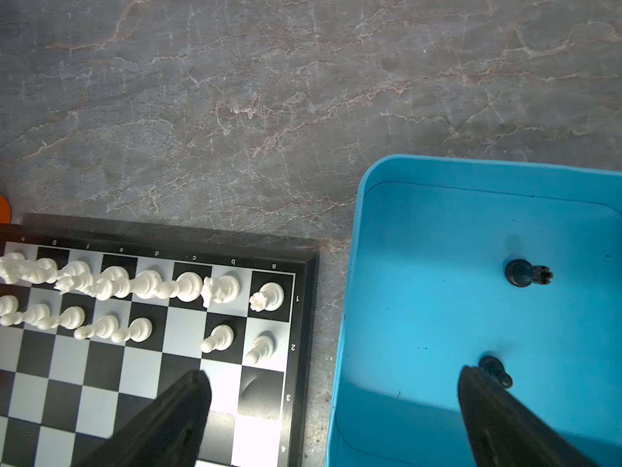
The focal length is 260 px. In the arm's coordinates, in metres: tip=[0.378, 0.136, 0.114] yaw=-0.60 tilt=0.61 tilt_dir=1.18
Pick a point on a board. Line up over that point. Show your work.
Board: pixel (57, 390)
Spot straight below the gripper: (342, 343)
Error right in the image: about -0.227 m
Error up in the image: about -0.049 m
Image right, in the arm's axes = (cos(yaw), sin(yaw)) = (cos(-0.60), sin(-0.60)) = (0.825, -0.565)
Image up, in the arm's axes = (-sin(yaw), cos(yaw)) = (0.565, 0.825)
Move = error right * image right + error up * image up = -0.227 * (0.825, -0.565) + (-0.049) * (0.565, 0.825) = (-0.215, 0.088) m
Target = tip + move = (0.378, 0.136) + (-0.215, 0.088) = (0.163, 0.224) m
Distance to move = sqrt((-0.215)^2 + 0.088^2) = 0.232 m
Lined up before the move (within 0.02 m)? 0.232 >= 0.02, so no
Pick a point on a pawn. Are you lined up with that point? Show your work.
Pawn: pixel (221, 337)
Spot straight below the gripper: (342, 343)
Error right in the image: about -0.088 m
Error up in the image: about -0.007 m (measured in the arm's xy plane; from this camera angle, the point appears above the landing spot)
Image right, in the arm's axes = (cos(yaw), sin(yaw)) = (cos(-0.60), sin(-0.60)) = (0.825, -0.565)
Image up, in the arm's axes = (-sin(yaw), cos(yaw)) = (0.565, 0.825)
Move = error right * image right + error up * image up = -0.088 * (0.825, -0.565) + (-0.007) * (0.565, 0.825) = (-0.077, 0.044) m
Target = tip + move = (0.378, 0.136) + (-0.077, 0.044) = (0.301, 0.180) m
Distance to move = sqrt((-0.077)^2 + 0.044^2) = 0.089 m
Lined up (within 0.02 m)? 0.089 >= 0.02, so no
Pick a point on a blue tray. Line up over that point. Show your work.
Blue tray: pixel (601, 341)
Spot straight below the gripper: (342, 343)
Error right in the image: about 0.165 m
Error up in the image: about -0.009 m
Image right, in the arm's axes = (cos(yaw), sin(yaw)) = (cos(-0.60), sin(-0.60)) = (0.825, -0.565)
Image up, in the arm's axes = (-sin(yaw), cos(yaw)) = (0.565, 0.825)
Move = error right * image right + error up * image up = 0.165 * (0.825, -0.565) + (-0.009) * (0.565, 0.825) = (0.131, -0.101) m
Target = tip + move = (0.378, 0.136) + (0.131, -0.101) = (0.509, 0.035) m
Distance to move = sqrt(0.131^2 + (-0.101)^2) = 0.165 m
Lined up before the move (within 0.02 m)? 0.165 >= 0.02, so no
